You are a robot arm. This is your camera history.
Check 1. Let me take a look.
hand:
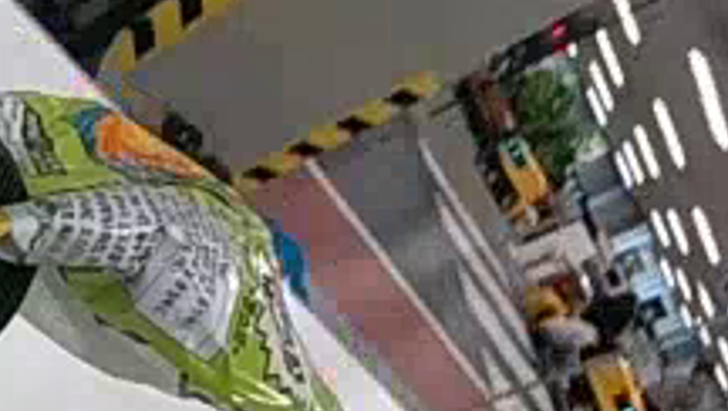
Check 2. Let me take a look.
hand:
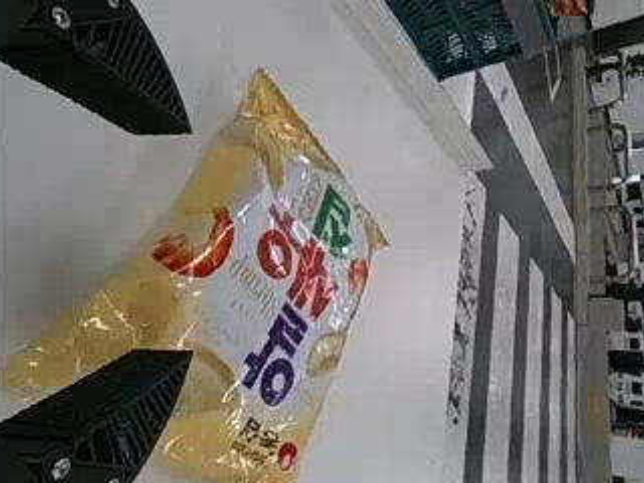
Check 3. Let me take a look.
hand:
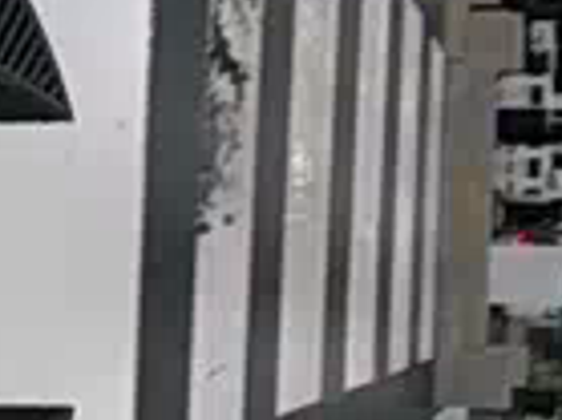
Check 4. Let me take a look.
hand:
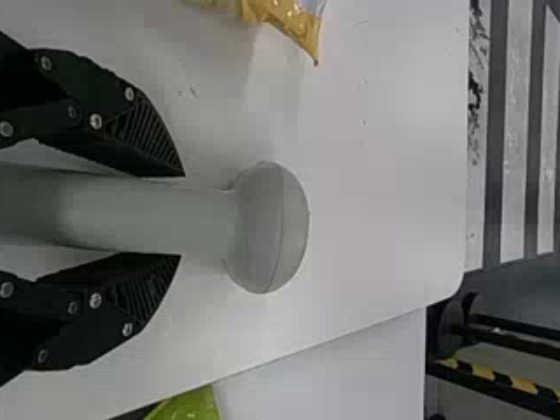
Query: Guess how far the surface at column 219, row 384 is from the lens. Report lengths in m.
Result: 0.29 m.
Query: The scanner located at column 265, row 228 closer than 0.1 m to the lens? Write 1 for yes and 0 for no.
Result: 0
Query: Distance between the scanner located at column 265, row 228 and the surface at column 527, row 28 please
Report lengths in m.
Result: 3.69 m.
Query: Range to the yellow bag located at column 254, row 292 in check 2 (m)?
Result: 0.24 m.
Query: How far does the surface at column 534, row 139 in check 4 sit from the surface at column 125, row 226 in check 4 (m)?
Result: 3.77 m.
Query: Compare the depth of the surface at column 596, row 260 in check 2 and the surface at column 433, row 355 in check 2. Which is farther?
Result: The surface at column 596, row 260 in check 2.
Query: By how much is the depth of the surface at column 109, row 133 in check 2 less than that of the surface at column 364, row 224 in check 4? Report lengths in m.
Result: 0.08 m.
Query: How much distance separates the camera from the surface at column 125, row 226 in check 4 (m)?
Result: 0.17 m.
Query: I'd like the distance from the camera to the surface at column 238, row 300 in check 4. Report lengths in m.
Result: 0.25 m.
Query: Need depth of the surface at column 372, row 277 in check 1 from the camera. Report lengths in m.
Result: 3.59 m.
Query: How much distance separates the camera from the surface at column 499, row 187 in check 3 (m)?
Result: 9.17 m.
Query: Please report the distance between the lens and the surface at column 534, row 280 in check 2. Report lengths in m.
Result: 4.05 m.
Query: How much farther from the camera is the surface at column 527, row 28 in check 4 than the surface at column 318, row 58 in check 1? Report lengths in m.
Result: 0.57 m.
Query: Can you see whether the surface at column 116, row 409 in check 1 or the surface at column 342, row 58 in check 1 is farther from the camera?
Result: The surface at column 342, row 58 in check 1.
